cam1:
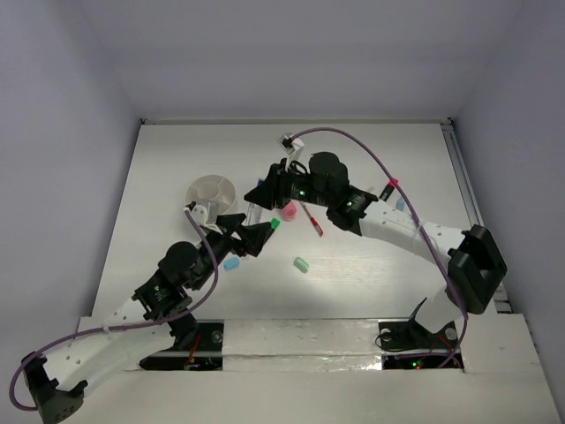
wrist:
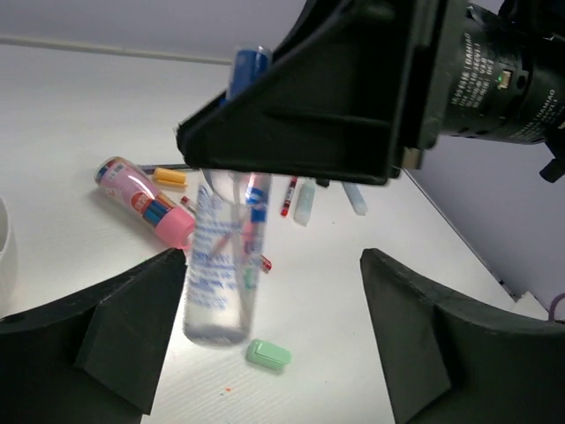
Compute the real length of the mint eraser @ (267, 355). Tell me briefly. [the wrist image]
The overall length of the mint eraser @ (267, 355) works out to 0.047m.
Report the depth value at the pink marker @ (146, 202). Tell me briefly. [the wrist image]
Seen from the camera, the pink marker @ (146, 202) lies at a depth of 0.385m.
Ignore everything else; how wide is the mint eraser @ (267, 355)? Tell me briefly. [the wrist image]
The width across the mint eraser @ (267, 355) works out to 0.027m.
